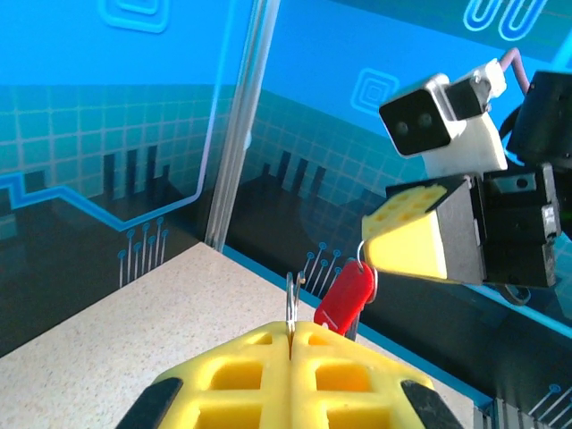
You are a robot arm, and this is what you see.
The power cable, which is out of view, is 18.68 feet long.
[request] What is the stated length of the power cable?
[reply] The power cable is 18.68 feet long.
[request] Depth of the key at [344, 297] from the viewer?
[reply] 6.8 inches
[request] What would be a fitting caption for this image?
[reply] Two robot grippers with a red key tag
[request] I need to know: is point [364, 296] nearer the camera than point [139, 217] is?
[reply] yes
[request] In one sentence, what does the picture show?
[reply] Two robot grippers with yellow fingers meet around a red tag on a metal ring, above a speckled surface with blue patterned walls behind.
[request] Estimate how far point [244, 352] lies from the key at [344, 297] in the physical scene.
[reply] 4.2 inches
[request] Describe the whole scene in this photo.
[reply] Yellow gripper fingers at the bottom edge hold a thin metal item, with a red tag on a metal ring right beside it. Another robot arm with yellow fingertips reaches in from the right. Behind them are a pale speckled surface and blue walls printed with circuit-like lines and grid patterns.
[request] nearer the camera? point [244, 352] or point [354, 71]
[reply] point [244, 352]
